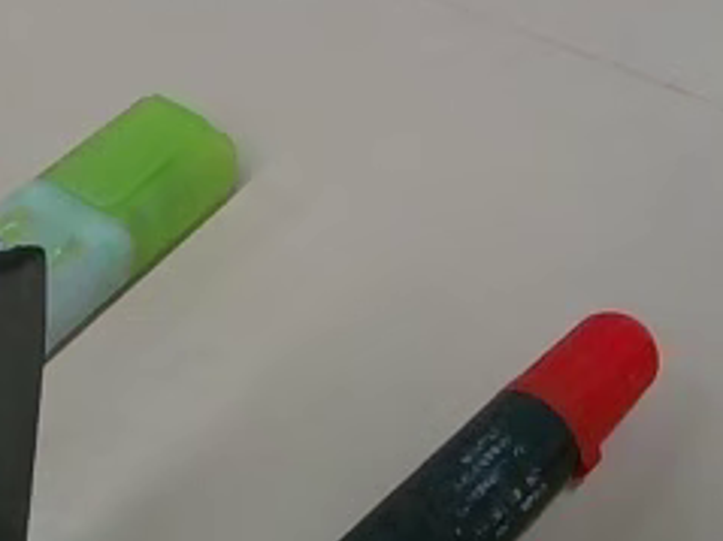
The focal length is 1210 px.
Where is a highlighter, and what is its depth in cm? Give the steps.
Location: (107, 213)
Opposite edges: (64, 154), (155, 267)
Span in the image = sqrt((155 - 64)^2 + (267 - 154)^2) = 145 px
Actual span: about 2.7 cm
Depth = focal length * actual span / span in the image = 1210 * 2.7 / 145 = 22.5 cm
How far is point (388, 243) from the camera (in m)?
0.235
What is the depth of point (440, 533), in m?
0.159
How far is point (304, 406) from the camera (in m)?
0.202
